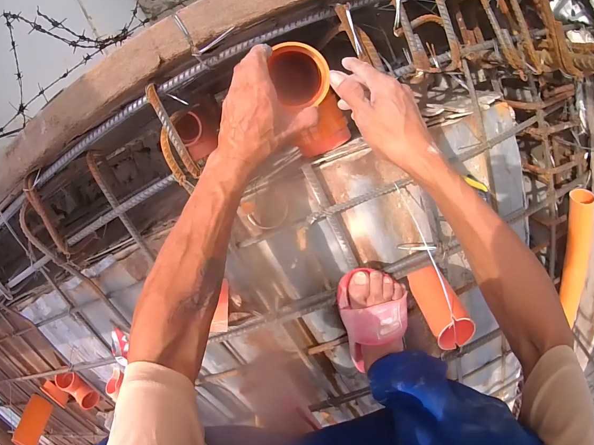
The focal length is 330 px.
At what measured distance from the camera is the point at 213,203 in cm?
31.7

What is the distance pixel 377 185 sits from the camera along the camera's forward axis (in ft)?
1.486

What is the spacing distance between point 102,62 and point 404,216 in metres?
0.468

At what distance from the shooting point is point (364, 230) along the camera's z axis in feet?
1.593

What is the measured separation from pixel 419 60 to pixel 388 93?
12.1 centimetres

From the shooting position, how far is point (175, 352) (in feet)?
0.831

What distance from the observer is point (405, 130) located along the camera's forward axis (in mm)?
278

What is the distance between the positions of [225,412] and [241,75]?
671mm

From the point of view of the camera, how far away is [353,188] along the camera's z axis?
1.478 ft

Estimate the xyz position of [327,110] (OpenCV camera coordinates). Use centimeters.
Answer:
(4.6, -16.2, 45.3)

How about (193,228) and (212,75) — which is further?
(212,75)

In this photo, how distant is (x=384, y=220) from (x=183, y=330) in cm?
32.1

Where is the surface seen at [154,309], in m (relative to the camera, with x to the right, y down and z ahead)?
(-0.123, 0.075, 0.258)

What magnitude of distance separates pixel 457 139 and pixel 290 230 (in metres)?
0.284

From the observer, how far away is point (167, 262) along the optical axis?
0.285m

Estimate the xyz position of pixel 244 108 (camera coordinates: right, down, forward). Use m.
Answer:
(-0.054, -0.119, 0.323)

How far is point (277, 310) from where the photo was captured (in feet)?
1.570

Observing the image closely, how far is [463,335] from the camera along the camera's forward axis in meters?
0.474

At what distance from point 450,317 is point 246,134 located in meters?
0.416
